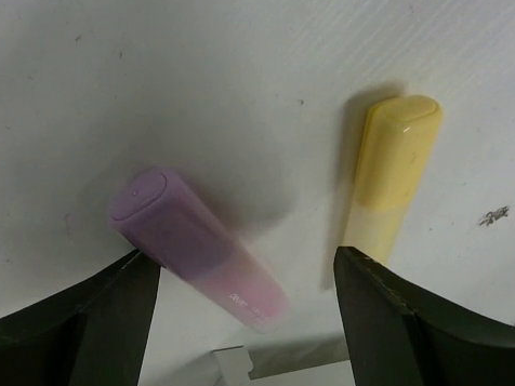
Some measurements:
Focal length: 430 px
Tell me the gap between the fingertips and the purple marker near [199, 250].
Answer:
Approx. 2.1 cm
